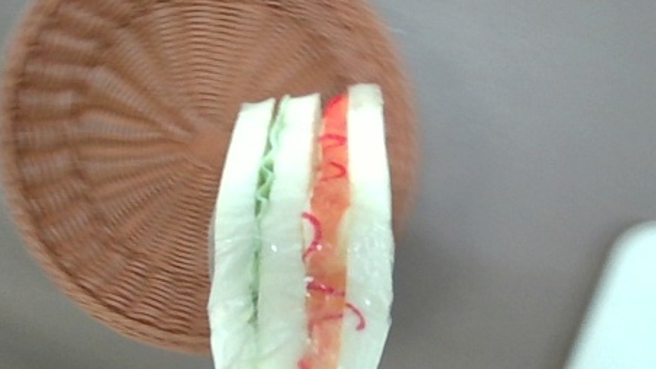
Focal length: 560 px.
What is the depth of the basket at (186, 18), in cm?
39.1
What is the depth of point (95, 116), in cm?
42.8
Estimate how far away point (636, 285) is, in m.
0.43
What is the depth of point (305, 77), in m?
0.41
